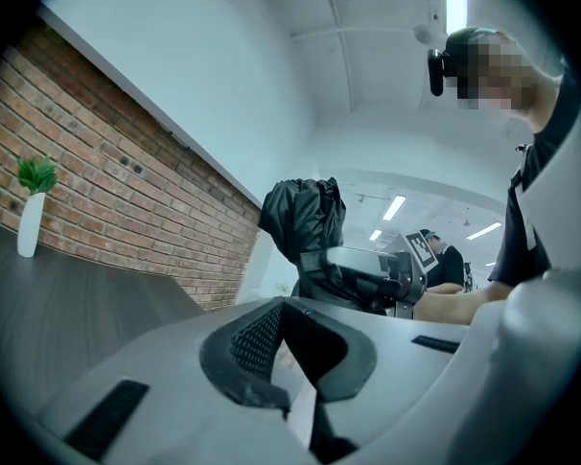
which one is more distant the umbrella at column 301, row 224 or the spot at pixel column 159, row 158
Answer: the spot at pixel column 159, row 158
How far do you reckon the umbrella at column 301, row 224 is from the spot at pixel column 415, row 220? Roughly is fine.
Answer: 455 cm
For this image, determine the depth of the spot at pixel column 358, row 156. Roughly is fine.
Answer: 138 cm
